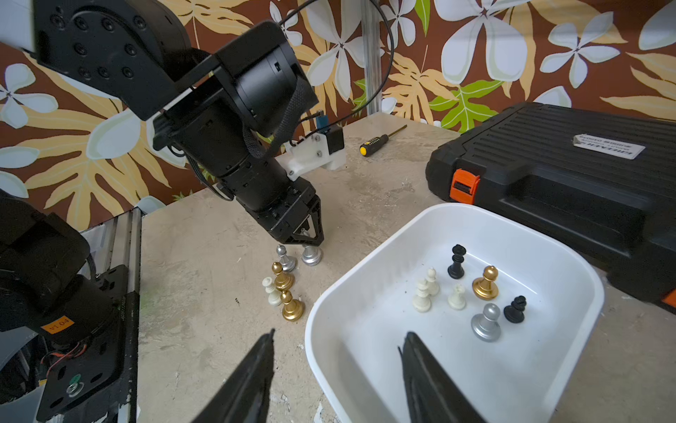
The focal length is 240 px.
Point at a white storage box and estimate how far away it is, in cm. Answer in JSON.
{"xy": [365, 351], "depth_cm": 24.6}
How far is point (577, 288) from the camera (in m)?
0.211
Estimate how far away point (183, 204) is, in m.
0.537
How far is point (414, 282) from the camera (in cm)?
29.6
